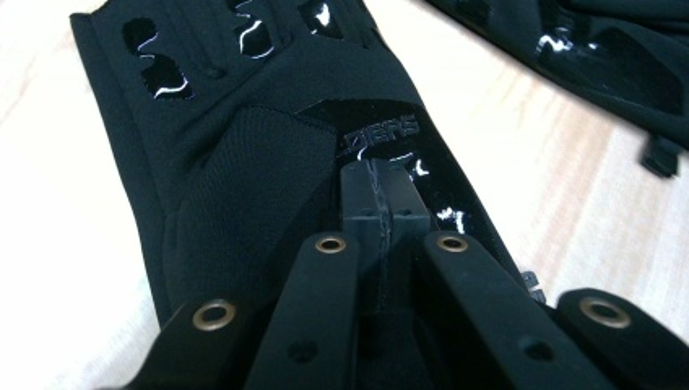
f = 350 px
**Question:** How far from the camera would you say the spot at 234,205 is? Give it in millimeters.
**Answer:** 101

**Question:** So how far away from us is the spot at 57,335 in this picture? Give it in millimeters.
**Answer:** 91

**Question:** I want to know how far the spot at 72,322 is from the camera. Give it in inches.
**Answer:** 3.6

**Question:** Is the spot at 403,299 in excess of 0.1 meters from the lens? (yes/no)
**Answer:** No

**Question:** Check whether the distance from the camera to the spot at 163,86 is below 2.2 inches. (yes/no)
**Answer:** No

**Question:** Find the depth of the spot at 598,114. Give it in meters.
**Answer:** 0.149

